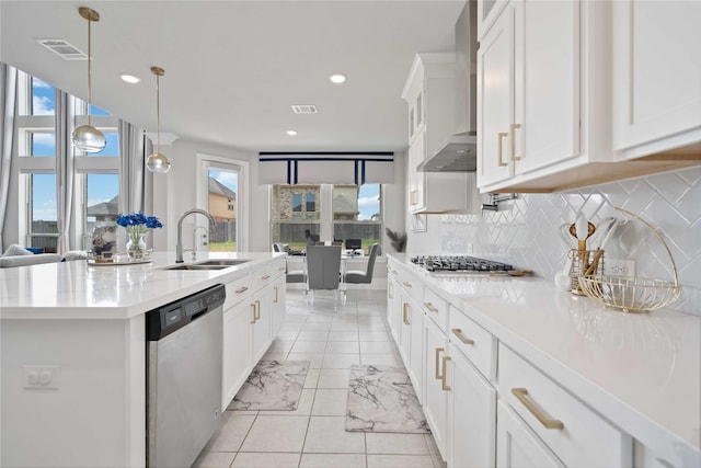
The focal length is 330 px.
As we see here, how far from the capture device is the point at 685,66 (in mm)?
689

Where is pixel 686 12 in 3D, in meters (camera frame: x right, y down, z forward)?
(0.69, -0.46, 0.69)

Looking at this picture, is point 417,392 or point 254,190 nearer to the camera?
point 417,392

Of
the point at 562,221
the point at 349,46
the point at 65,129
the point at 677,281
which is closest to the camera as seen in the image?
the point at 677,281

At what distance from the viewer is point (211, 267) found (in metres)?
2.53

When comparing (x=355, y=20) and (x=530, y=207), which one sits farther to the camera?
(x=355, y=20)

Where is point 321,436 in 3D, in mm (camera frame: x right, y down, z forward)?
(-164, 1143, 1884)

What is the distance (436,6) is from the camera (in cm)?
220

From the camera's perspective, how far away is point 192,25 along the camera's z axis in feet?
7.99

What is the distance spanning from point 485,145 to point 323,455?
1756 mm

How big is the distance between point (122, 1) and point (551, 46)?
8.50 feet

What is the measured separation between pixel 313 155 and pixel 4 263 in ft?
14.7

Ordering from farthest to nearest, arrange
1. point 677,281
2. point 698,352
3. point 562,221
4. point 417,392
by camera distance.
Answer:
point 417,392, point 562,221, point 677,281, point 698,352

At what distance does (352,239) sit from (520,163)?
539cm

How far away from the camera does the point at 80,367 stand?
3.64 ft

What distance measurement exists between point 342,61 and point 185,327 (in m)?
2.52

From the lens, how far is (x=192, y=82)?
340 cm

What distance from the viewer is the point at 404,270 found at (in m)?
2.61

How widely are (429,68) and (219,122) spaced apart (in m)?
3.11

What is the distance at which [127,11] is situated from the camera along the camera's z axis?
2.29 meters

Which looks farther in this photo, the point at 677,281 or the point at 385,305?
the point at 385,305

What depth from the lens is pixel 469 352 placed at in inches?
45.9

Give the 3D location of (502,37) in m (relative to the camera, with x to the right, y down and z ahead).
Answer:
(0.64, -0.83, 1.41)
